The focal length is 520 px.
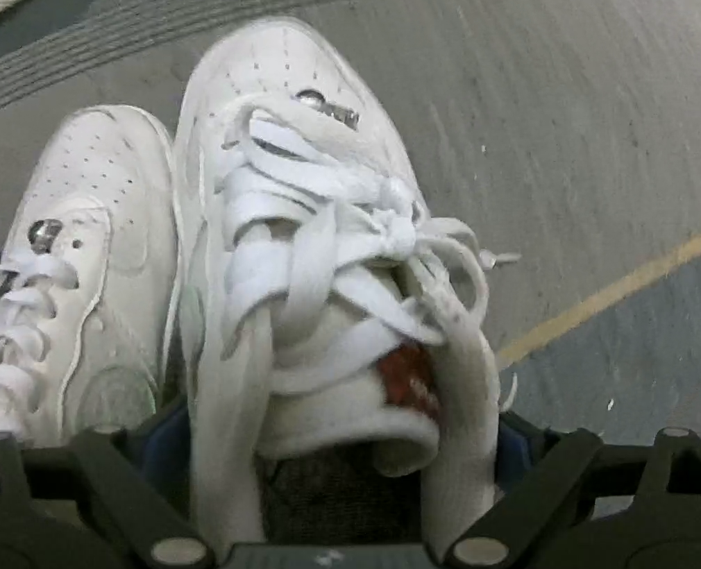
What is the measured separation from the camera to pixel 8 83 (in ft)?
0.970

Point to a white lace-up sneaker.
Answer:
(294, 162)

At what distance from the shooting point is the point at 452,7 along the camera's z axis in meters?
0.286

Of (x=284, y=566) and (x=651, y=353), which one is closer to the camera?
(x=284, y=566)

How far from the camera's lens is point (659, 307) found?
8.77 inches

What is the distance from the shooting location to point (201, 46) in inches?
11.31

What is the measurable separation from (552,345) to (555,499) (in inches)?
6.48

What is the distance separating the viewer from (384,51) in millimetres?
276

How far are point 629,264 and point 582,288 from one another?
31mm

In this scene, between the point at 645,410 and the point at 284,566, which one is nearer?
the point at 284,566

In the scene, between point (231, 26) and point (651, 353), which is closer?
point (651, 353)

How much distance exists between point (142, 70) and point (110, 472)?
0.282 meters

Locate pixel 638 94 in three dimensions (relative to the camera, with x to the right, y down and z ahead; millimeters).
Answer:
(173, -113, 260)

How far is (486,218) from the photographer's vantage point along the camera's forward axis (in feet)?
0.791

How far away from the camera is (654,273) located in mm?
228

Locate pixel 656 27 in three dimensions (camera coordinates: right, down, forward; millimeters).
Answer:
(212, -176, 279)

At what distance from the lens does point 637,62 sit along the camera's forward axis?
0.269 m

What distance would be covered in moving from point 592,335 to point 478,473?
0.135 m
